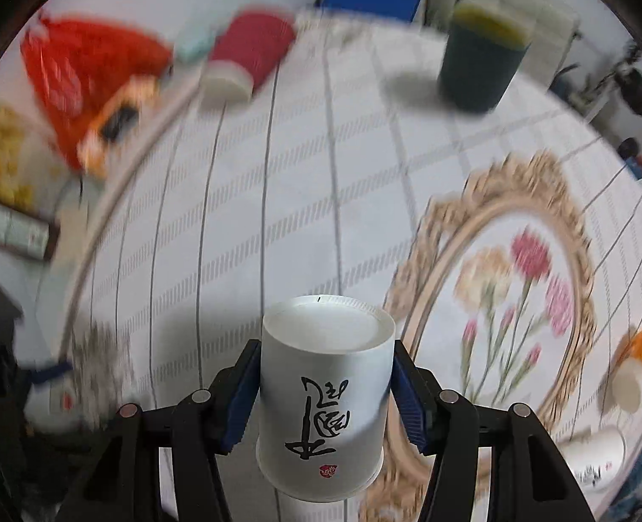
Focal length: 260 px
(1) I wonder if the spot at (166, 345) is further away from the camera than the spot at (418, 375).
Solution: Yes
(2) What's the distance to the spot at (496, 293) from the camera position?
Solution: About 13.3 centimeters
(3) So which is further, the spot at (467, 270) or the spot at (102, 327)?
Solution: The spot at (102, 327)
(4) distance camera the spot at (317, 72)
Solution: About 18.3 centimeters
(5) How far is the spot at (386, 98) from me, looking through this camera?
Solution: About 16.9 centimeters
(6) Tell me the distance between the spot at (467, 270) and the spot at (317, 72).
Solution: About 19.6 centimeters
